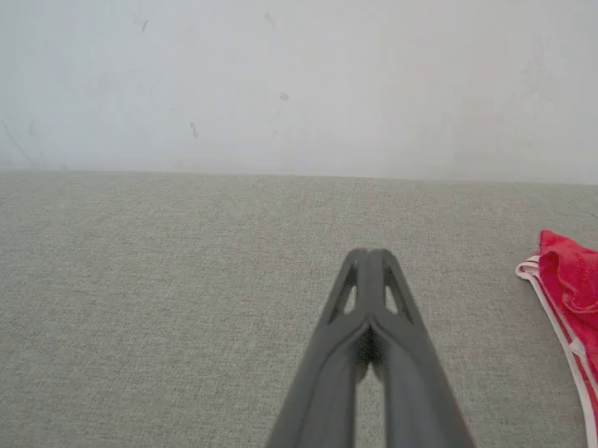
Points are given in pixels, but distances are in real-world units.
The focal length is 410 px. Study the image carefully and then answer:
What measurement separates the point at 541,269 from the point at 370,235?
128 mm

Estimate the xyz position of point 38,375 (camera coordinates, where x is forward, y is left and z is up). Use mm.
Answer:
(236, 133, -78)

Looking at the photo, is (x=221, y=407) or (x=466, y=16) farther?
(x=466, y=16)

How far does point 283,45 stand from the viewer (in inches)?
18.91

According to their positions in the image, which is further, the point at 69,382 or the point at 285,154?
the point at 285,154

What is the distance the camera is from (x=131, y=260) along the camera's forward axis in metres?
0.31

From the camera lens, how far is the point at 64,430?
0.21m

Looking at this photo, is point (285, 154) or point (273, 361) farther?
point (285, 154)

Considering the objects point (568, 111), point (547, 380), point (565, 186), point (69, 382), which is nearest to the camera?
point (547, 380)

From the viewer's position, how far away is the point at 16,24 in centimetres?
53.0

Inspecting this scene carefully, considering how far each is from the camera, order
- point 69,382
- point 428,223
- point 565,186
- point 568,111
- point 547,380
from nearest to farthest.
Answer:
point 547,380, point 69,382, point 428,223, point 565,186, point 568,111

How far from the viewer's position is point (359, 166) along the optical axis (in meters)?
0.55

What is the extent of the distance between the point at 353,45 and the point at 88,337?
1.266ft

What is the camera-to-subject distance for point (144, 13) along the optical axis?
492mm

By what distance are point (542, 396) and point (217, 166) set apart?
496 millimetres

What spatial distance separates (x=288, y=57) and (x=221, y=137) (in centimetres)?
14.7

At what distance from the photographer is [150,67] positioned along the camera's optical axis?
52.9cm

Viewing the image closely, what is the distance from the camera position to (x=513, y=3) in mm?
400

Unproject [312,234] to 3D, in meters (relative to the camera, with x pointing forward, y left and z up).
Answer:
(0.324, -0.011, -0.008)

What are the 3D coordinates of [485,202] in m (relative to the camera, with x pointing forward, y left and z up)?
(0.361, -0.173, 0.019)

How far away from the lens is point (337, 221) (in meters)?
0.34

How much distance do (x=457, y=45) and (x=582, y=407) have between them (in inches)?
15.44

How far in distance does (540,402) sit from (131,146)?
57.6 centimetres
